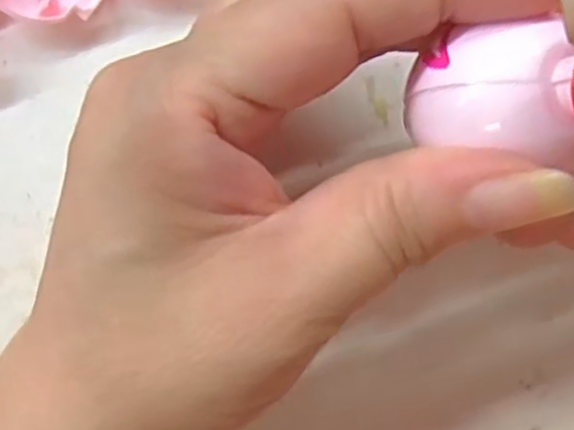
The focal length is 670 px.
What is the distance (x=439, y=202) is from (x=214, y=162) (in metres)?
0.039

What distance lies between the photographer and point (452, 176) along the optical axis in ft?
0.385

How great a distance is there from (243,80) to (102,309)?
4.6 cm

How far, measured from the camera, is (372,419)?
18.5cm

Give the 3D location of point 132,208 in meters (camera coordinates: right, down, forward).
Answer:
(-0.026, -0.001, 0.111)

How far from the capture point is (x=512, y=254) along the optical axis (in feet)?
0.611

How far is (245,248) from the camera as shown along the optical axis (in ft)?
0.382

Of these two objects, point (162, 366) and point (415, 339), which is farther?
point (415, 339)

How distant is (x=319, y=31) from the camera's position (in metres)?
0.111

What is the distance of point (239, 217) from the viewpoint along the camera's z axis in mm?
119

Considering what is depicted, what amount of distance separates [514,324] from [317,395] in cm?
5.6

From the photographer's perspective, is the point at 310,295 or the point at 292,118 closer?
the point at 310,295

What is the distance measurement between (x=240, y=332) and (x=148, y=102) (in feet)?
0.134

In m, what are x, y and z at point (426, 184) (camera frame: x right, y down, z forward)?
(0.024, -0.005, 0.118)

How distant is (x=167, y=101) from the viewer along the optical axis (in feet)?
0.354

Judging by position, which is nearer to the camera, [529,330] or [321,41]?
[321,41]

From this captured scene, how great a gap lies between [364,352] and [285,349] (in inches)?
2.93

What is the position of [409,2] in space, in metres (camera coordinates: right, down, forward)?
(0.020, -0.035, 0.113)

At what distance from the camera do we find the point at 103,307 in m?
0.114

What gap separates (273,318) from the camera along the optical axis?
0.372 feet
